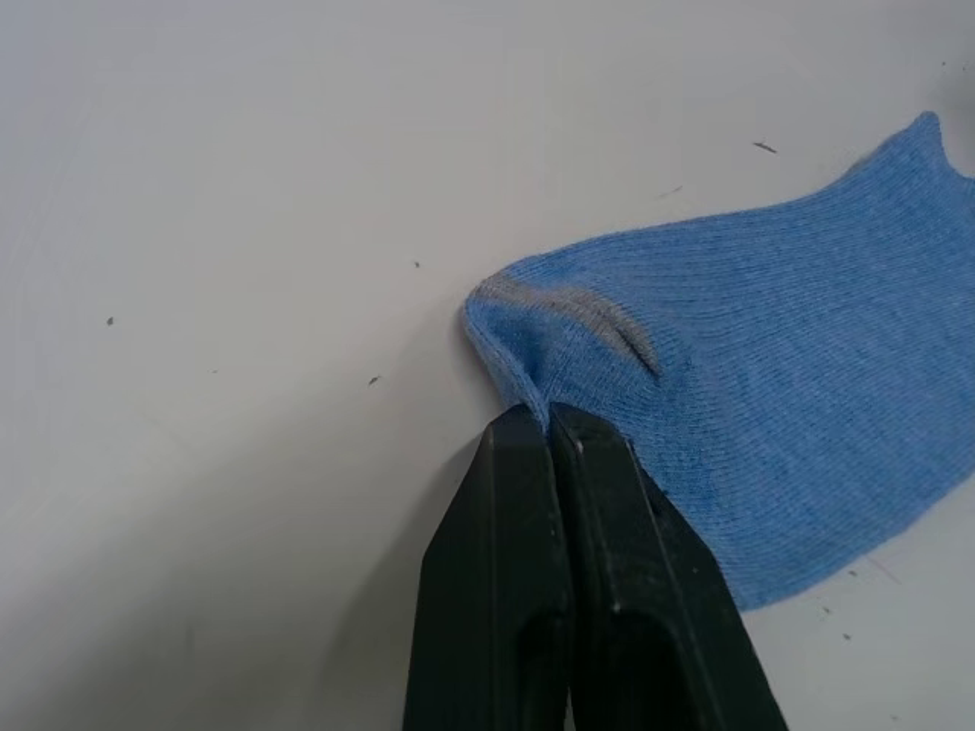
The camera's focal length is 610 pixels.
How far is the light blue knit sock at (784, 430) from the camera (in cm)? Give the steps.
Actual size ≈ 7.5 cm
Opposite edges: (707, 219), (835, 569)
Size in pixels = √((835 - 707)² + (569 - 219)²) = 373 px
Depth = focal length · actual size / size in pixels = 610 · 7.5 / 373 = 12.3 cm
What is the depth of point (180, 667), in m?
0.08
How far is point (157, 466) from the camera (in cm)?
9.2
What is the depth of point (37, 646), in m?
0.08
